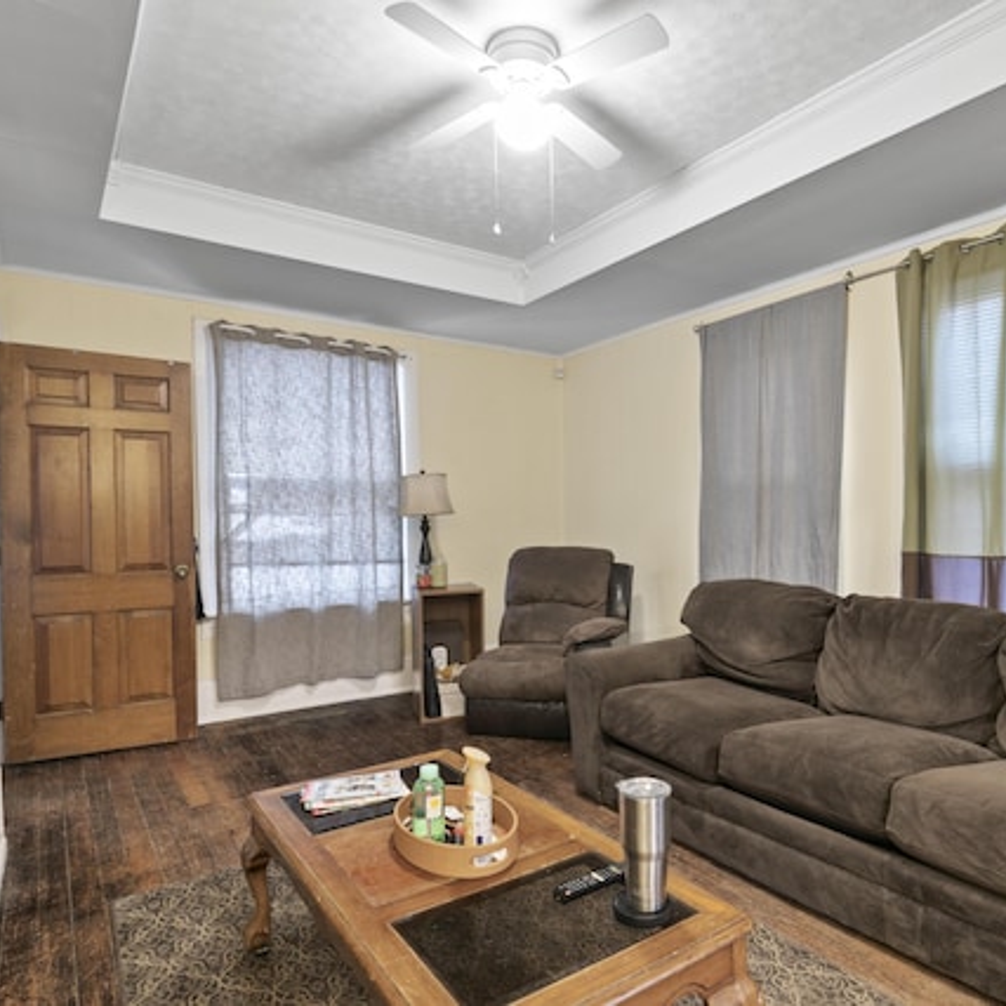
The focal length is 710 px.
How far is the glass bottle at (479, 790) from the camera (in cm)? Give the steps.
Edge pixels: (476, 747), (480, 846)
Actual size across the view ~ 22.8 cm
Size in the image = sqrt((480 - 476)**2 + (846 - 747)**2) = 99 px
Distance from the camera = focal length * actual size / size in the image = 710 * 22.8 / 99 = 163.5 cm
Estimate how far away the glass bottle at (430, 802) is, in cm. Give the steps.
Edge pixels: (430, 761), (430, 840)
Actual size across the view ~ 18.4 cm
Size in the image = 840 - 761 = 79 px
Distance from the camera = focal length * actual size / size in the image = 710 * 18.4 / 79 = 165.4 cm
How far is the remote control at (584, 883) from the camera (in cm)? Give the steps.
Edge pixels: (553, 896), (624, 870)
Actual size across the view ~ 16.0 cm
Size in the image = sqrt((624 - 553)**2 + (896 - 870)**2) = 76 px
Distance from the camera = focal length * actual size / size in the image = 710 * 16.0 / 76 = 149.5 cm
